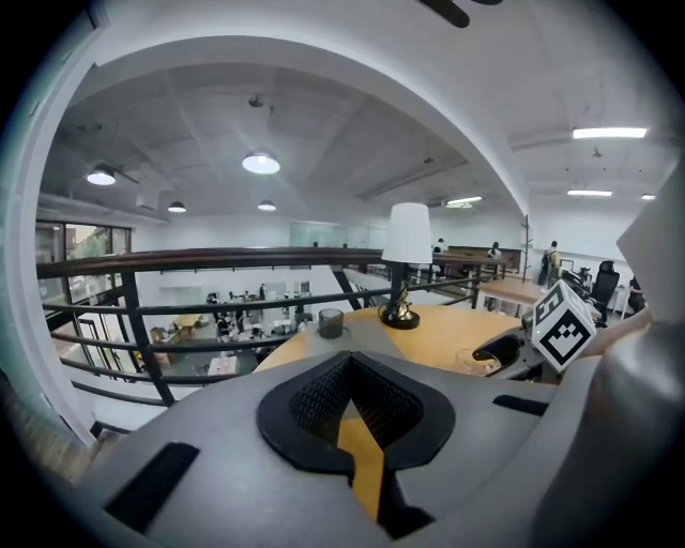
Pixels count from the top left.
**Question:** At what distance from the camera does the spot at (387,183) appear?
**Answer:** ~518.5 cm

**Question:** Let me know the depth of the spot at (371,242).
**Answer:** ~721.8 cm

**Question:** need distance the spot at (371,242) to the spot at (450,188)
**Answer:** ~381.3 cm

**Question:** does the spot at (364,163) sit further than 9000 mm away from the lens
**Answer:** no

